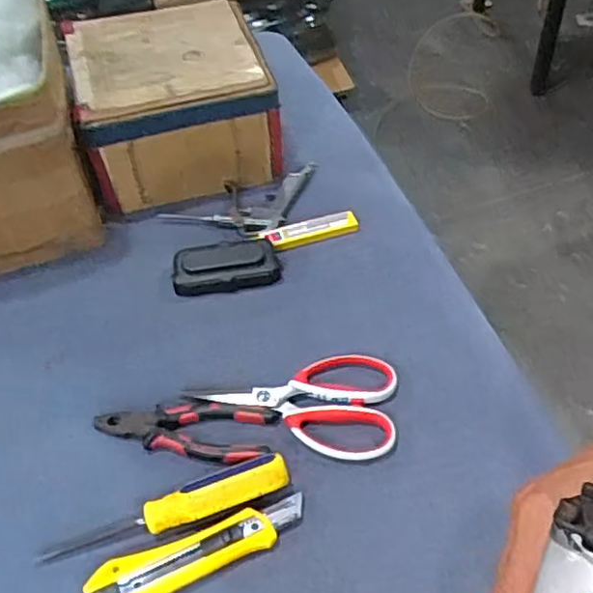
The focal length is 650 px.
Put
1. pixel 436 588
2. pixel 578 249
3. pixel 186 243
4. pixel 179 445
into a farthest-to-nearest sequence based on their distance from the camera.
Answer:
1. pixel 578 249
2. pixel 186 243
3. pixel 179 445
4. pixel 436 588

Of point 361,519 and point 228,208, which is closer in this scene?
point 361,519

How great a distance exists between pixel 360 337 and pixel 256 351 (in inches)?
3.89

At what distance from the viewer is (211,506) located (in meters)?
0.502

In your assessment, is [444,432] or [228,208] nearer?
[444,432]

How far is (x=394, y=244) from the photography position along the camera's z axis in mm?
713

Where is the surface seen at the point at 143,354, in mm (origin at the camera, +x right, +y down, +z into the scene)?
(-146, 56, 624)

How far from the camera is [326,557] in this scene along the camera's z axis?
49.2 cm

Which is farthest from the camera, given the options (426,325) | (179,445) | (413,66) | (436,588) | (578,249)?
(413,66)

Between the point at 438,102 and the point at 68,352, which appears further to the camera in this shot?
the point at 438,102

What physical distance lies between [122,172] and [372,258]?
28.6 centimetres

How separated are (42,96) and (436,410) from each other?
1.456ft

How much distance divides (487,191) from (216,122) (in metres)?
1.341

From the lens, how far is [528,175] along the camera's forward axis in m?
1.928

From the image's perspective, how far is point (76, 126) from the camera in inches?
25.96

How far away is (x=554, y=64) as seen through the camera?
2.031 metres

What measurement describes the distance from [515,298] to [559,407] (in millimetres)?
306

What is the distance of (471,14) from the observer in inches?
88.27

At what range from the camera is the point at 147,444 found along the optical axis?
1.816 ft

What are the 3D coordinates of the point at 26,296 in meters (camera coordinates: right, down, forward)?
(-0.281, -0.001, 0.683)

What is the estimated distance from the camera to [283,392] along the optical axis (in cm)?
57.9

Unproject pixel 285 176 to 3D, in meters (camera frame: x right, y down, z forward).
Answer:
(-0.013, -0.146, 0.792)

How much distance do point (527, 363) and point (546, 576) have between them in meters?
1.340
